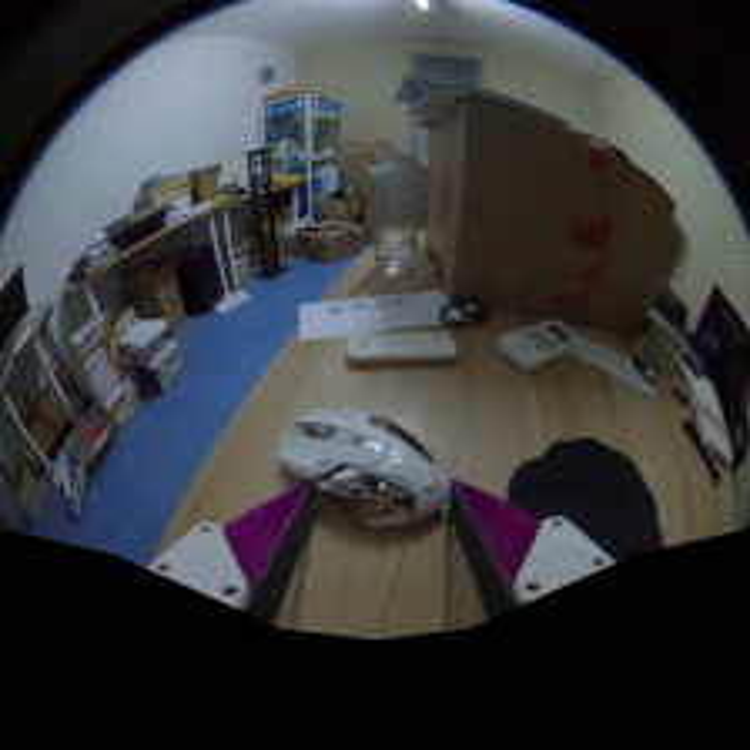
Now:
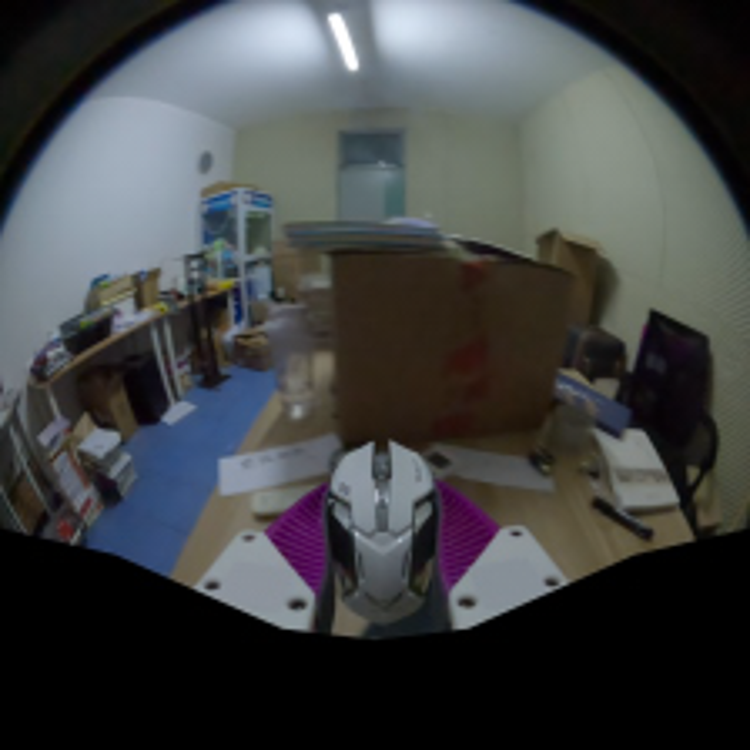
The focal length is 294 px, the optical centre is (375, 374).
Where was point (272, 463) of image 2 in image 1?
[368, 311]
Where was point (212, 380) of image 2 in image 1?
[271, 271]
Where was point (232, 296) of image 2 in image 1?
[297, 192]
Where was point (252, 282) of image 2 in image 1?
[319, 180]
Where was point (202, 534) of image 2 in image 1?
[270, 385]
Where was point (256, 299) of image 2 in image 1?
[321, 196]
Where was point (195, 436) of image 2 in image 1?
[250, 324]
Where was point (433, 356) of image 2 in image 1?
[563, 220]
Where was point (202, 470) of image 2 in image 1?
[255, 357]
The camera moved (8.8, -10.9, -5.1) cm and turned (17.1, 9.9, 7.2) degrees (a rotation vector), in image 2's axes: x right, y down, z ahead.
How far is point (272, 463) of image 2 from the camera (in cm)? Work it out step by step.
Match in image 1: (368, 311)
Lens distortion: too large to triangulate
Depth by eye ≈ 44.9 cm
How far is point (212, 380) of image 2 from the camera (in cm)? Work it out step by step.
Match in image 1: (271, 271)
Lens distortion: too large to triangulate
Depth by eye ≈ 232.3 cm
